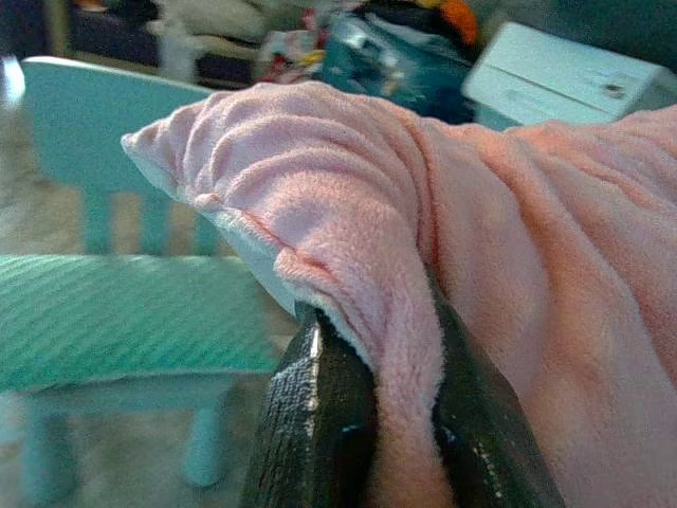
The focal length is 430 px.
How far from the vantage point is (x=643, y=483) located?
0.082 m

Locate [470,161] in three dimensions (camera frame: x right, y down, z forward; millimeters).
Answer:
(35, -26, 121)

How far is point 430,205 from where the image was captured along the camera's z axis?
0.355 ft

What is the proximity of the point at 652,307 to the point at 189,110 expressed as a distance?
13.7 centimetres

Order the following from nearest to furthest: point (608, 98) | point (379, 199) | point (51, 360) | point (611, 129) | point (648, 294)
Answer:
1. point (379, 199)
2. point (648, 294)
3. point (611, 129)
4. point (51, 360)
5. point (608, 98)

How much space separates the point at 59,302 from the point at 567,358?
71.2 cm

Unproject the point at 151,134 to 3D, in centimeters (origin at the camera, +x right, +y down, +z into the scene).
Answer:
(-6.4, -4.0, 14.2)

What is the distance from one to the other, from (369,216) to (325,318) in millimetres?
19

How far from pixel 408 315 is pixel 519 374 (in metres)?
0.039

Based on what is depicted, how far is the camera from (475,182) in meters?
0.116

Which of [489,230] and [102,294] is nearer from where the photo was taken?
[489,230]

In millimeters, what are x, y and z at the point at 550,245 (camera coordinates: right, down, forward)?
(52, -3, 109)

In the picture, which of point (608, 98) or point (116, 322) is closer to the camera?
point (116, 322)

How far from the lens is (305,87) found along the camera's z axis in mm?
124

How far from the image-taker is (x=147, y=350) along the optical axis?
2.052 ft

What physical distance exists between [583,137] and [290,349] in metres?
0.152

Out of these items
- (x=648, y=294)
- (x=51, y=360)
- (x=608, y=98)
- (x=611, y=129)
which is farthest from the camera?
(x=608, y=98)

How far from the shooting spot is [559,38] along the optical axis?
3.126 ft

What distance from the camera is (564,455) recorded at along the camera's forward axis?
78 mm

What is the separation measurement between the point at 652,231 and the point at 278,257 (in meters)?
0.103

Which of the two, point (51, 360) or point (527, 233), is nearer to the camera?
point (527, 233)

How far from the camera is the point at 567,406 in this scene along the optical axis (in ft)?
0.274

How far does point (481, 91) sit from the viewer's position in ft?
3.475
